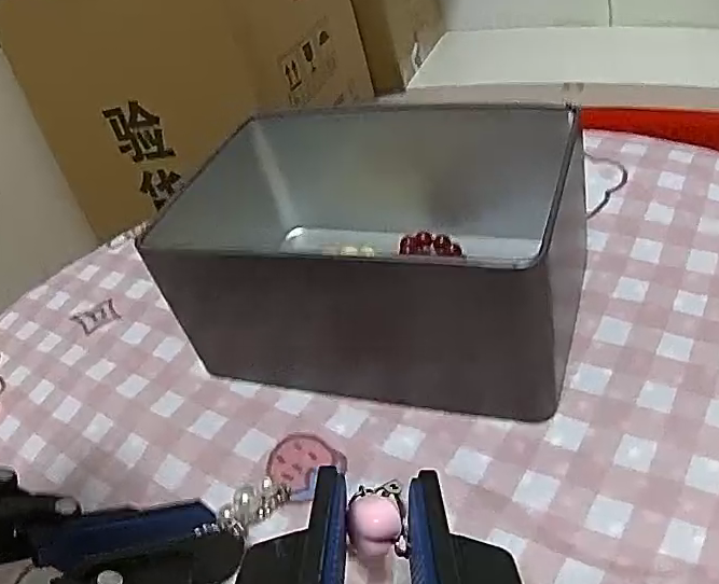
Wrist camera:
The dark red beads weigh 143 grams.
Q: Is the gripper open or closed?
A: The gripper is partly open, with its jaws apart around an object.
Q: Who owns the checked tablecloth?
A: I can't tell from the photo who owns the tablecloth.
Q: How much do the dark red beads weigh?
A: The dark red beads weigh 143 grams.
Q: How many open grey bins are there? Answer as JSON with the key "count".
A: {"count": 1}
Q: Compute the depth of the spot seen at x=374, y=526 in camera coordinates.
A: 12.2 cm
